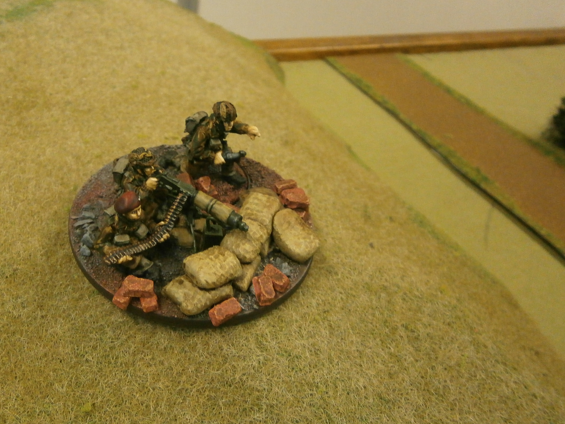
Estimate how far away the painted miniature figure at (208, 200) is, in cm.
14.0
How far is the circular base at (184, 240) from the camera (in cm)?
14.7
